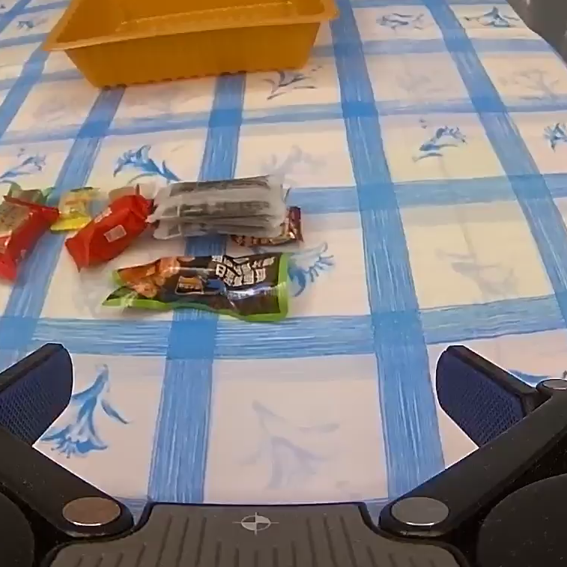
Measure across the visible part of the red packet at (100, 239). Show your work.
Actual size ≈ 6.5 cm
Endpoints: (75, 262), (148, 199)
Apparent size = √((148 − 75)² + (262 − 199)²) = 96 px
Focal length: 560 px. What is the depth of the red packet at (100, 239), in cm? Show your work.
Distance = focal length × actual size / apparent size = 560 × 6.5 / 96 = 37.9 cm
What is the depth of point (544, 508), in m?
0.052
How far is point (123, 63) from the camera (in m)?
0.493
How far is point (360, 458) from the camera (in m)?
0.249
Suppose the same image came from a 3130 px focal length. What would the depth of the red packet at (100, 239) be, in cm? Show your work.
Distance = focal length × actual size / apparent size = 3130 × 6.5 / 96 = 211.9 cm
